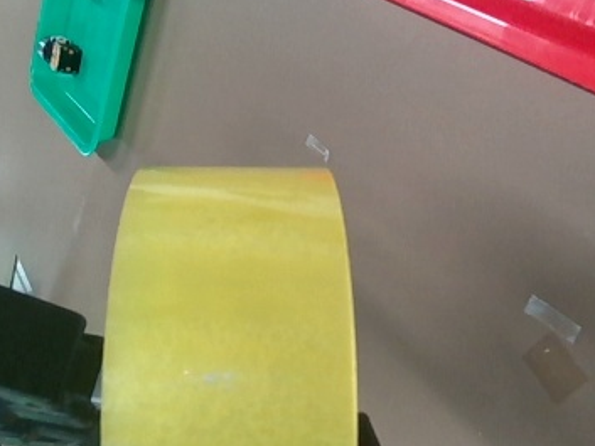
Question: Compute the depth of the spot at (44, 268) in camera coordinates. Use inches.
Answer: 36.4 inches

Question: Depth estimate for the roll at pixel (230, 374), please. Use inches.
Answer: 5.0 inches

